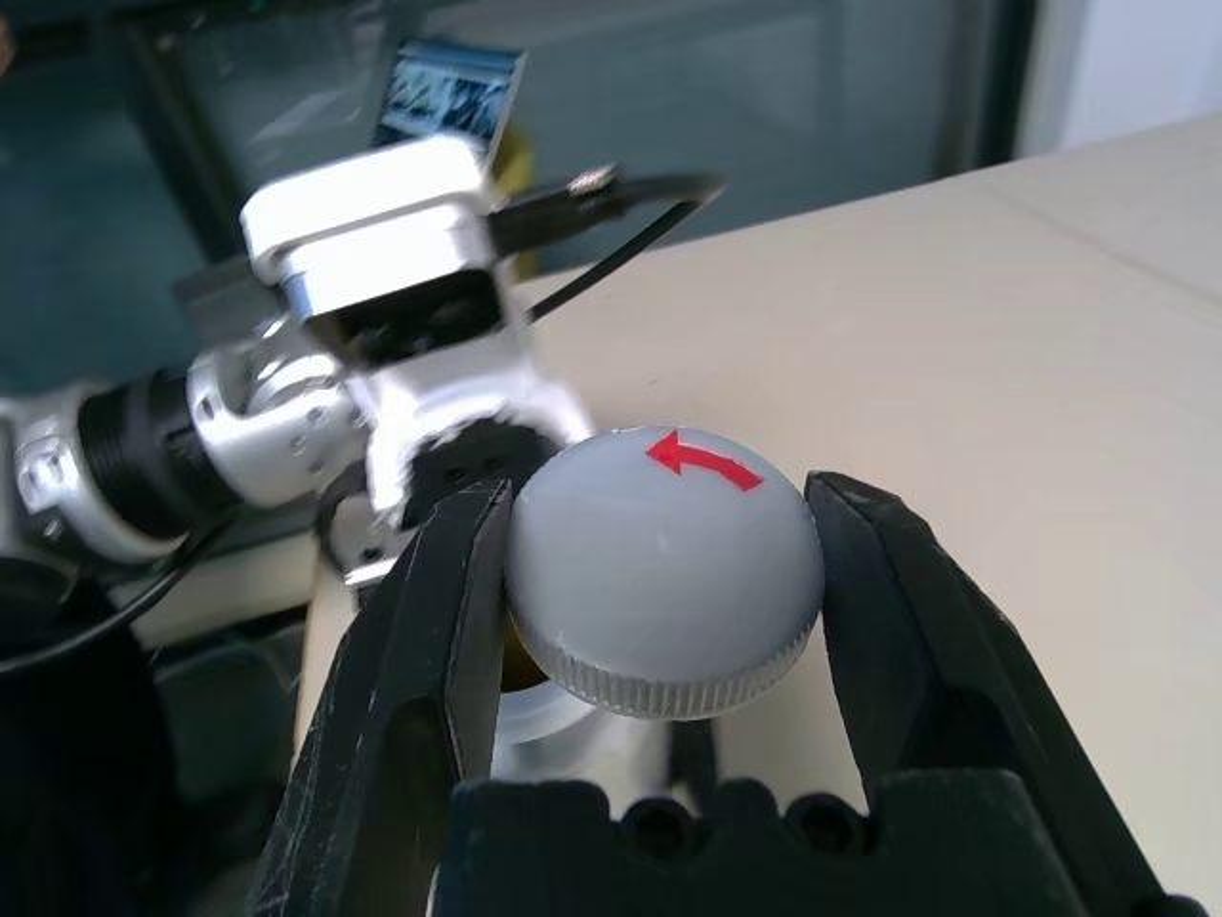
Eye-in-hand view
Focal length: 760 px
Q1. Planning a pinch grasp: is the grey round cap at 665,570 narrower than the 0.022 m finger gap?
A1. No.

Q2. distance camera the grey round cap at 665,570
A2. ~108 mm.

